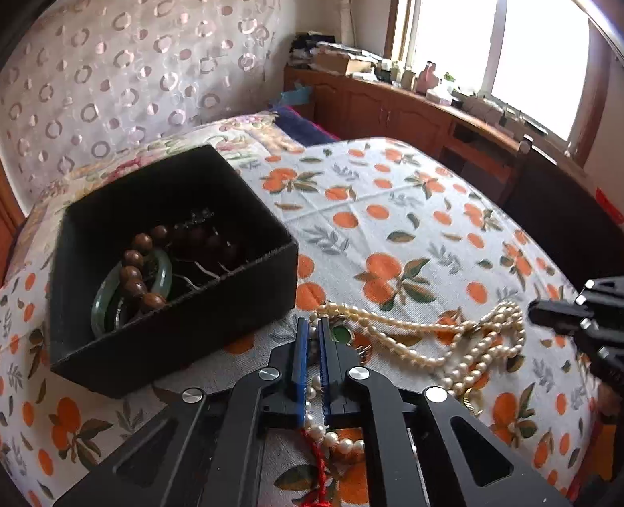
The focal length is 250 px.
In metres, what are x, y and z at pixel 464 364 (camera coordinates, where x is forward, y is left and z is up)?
(0.121, -0.095, -0.068)

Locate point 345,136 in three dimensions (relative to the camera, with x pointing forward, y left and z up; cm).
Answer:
(153.4, -22.6, 79.1)

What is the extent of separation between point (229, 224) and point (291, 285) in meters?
0.068

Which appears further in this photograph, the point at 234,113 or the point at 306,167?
the point at 234,113

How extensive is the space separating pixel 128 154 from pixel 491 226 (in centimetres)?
134.1

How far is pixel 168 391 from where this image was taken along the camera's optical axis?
0.329ft

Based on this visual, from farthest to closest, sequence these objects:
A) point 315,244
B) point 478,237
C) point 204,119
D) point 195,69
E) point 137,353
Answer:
point 204,119 → point 195,69 → point 478,237 → point 315,244 → point 137,353

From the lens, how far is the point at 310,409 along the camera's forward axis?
105 mm

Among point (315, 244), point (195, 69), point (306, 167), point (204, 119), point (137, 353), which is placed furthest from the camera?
point (204, 119)

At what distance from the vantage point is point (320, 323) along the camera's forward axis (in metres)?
0.111

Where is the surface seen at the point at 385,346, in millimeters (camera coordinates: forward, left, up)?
(131, -42, -53)

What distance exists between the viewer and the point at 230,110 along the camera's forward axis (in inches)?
65.53

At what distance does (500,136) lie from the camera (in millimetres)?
796

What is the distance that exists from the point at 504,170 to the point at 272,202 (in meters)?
1.126

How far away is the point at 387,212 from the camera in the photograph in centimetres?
21.5

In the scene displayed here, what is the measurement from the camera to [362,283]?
0.159 m

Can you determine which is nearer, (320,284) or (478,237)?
(320,284)

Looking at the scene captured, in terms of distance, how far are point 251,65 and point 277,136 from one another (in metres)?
1.131

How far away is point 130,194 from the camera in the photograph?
0.140 meters

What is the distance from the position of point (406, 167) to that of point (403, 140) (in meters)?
1.123

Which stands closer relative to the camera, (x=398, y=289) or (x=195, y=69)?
(x=398, y=289)

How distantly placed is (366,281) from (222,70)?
200.4 centimetres

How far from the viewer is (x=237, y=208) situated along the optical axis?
14.3 centimetres
